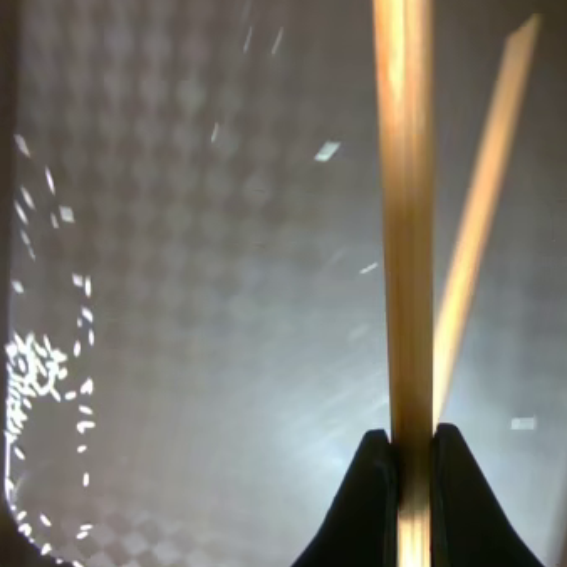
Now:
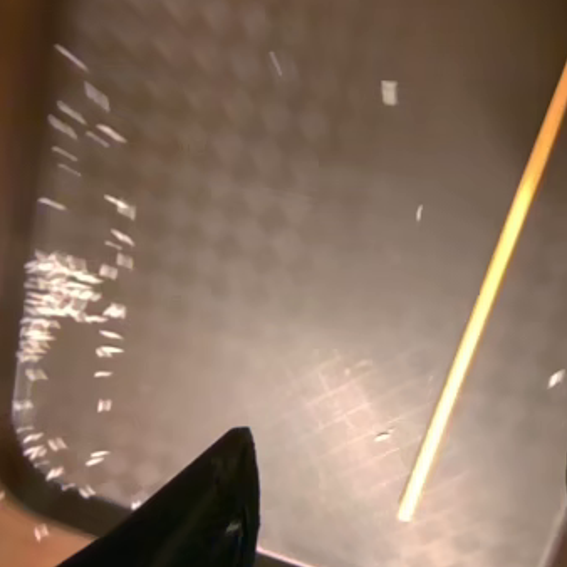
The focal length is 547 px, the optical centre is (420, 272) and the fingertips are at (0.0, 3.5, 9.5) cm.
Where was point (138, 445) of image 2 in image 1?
[122, 516]
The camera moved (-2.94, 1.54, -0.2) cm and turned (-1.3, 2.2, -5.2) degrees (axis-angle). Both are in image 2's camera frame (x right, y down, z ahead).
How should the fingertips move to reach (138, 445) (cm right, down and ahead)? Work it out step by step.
In image 1: (122, 516)
Lens distortion: small
With the camera's turn undone = (122, 516) rotated by (1.3, -2.2, 5.2) degrees = (76, 477)
Shift in x = 76 - 138 = -62 px
Pixels from centre = 76 - 420 = -344 px
Depth = (focal length · move right - pixels from centre · move ahead) / shift = (547 · (-2.94) - (-344) · (-0.2)) / (-62) = (-1608.18 - 68.8) / (-62) = -1676.98 / (-62) = 27.0 cm
Right of the camera ≈ -14.0 cm
Down from the camera ≈ 8.7 cm
Offset = (right, down, depth) - fingertips = (-14.0, 8.7, 27.0) - (0.0, 3.5, 9.5) = (-14.0, 5.2, 17.5) cm
Is that point where the fingertips would close? no
